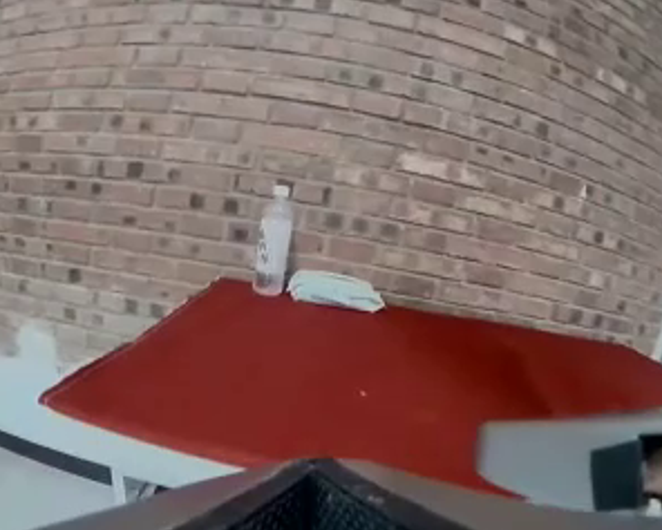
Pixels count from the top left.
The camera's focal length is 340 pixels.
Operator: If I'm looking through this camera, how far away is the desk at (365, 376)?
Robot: ~38.3 cm
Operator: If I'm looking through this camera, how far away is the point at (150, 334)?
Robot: ~38.0 cm
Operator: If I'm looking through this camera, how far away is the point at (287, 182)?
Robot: ~78.7 cm
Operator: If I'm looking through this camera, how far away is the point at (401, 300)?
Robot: ~84.9 cm
